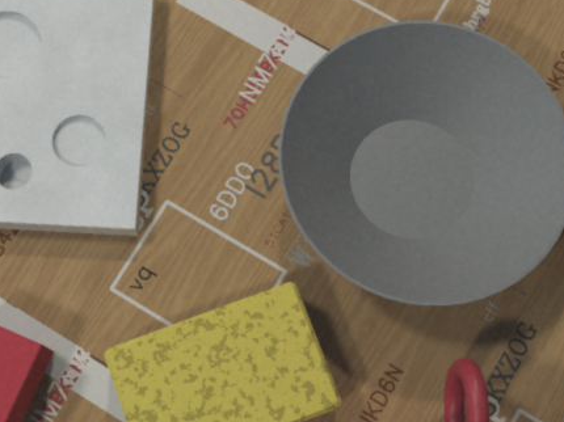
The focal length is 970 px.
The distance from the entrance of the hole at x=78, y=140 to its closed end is 0.4 centimetres.
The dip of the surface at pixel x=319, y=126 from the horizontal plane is 45 degrees.
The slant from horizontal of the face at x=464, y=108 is 44 degrees.
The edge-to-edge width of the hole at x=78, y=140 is 2.9 centimetres.
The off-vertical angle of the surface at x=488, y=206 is 46 degrees.
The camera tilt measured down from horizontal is 76 degrees.
